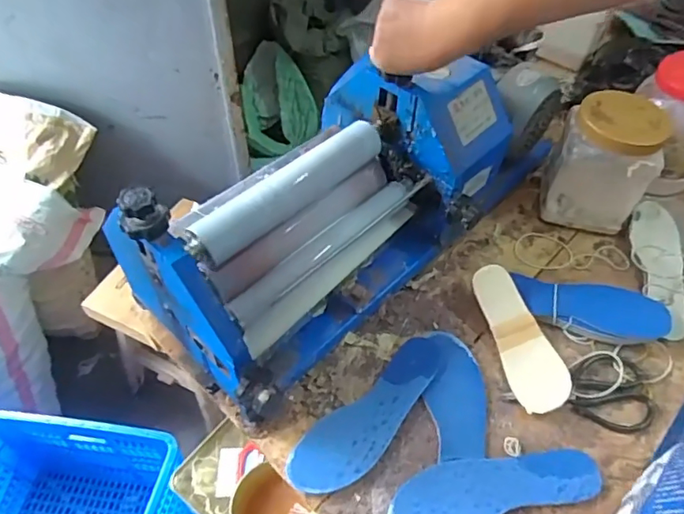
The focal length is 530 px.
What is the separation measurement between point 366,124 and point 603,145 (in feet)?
1.08

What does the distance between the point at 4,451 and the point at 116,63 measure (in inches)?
33.71

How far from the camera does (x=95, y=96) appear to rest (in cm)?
116.4

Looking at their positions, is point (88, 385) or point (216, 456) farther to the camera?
point (88, 385)

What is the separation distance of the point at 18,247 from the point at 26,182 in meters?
0.16

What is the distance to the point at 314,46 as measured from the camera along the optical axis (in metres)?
1.68

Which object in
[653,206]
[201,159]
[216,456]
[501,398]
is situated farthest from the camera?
[201,159]

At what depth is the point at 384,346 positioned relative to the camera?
2.231 feet

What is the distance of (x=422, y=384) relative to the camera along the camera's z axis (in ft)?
2.08

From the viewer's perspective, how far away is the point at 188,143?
1.25 meters

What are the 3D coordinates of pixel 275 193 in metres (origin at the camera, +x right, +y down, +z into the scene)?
(-0.072, -0.069, 0.571)

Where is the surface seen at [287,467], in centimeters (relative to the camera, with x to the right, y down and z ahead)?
(-5.9, 22.9, 57.3)

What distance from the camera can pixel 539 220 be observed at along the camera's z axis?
32.56 inches

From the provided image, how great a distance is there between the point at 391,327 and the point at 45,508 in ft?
3.27

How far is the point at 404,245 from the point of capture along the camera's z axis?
0.73 meters

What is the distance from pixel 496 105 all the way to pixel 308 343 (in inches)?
15.83

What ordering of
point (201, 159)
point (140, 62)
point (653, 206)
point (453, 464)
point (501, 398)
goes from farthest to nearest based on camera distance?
1. point (201, 159)
2. point (140, 62)
3. point (653, 206)
4. point (501, 398)
5. point (453, 464)

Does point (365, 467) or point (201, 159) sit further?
point (201, 159)

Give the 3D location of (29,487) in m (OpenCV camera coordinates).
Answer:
(-0.710, 0.523, 1.197)

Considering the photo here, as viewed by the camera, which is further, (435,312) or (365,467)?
(435,312)

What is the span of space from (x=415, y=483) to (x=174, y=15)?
0.94 meters

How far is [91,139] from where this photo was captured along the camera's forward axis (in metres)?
1.21

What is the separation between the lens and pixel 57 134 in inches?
46.19
